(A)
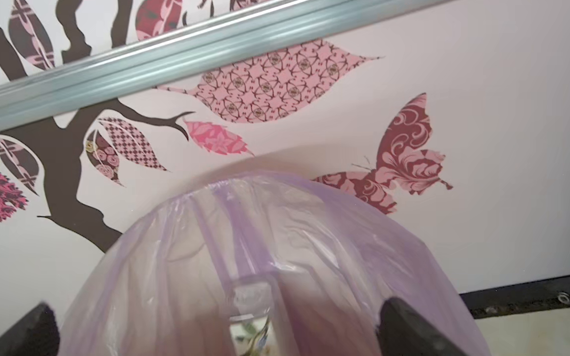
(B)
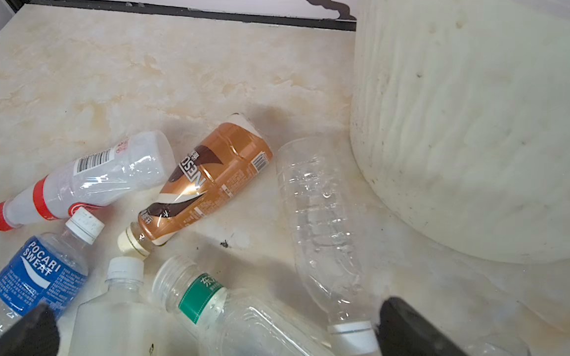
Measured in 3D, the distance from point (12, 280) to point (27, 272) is 1.2 cm.
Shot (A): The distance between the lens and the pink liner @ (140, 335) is 29.9 cm.
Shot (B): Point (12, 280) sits 24.8 cm from the camera.
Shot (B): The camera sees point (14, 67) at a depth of 44.6 cm.
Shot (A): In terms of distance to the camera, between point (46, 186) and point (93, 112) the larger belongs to point (46, 186).
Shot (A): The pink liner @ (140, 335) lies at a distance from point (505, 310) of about 46.2 cm.
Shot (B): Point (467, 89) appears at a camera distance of 17.3 cm.
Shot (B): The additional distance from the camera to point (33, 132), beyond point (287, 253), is 7.0 cm.
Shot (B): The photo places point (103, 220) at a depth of 33.6 cm.
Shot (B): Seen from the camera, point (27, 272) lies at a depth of 25.2 cm.
